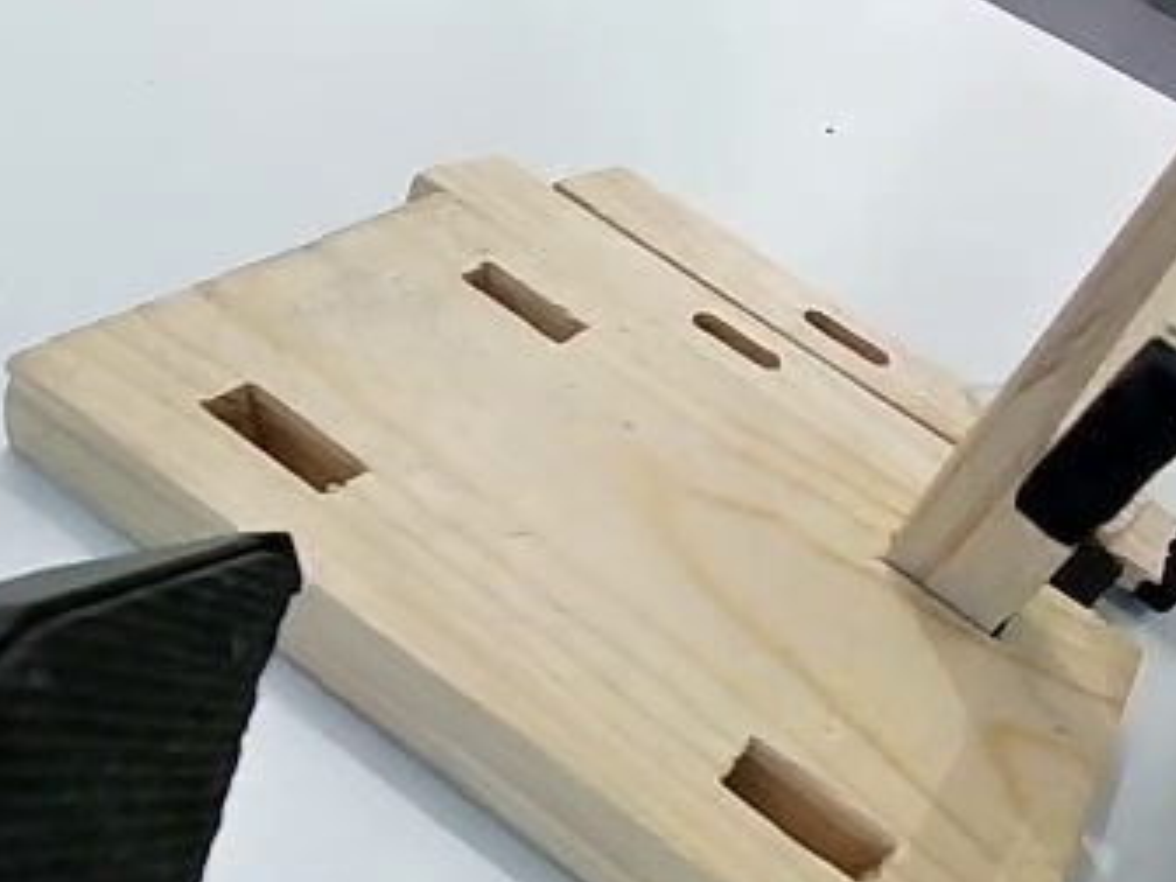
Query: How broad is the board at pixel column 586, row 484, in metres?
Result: 0.23 m
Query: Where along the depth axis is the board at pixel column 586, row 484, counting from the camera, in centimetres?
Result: 25 cm
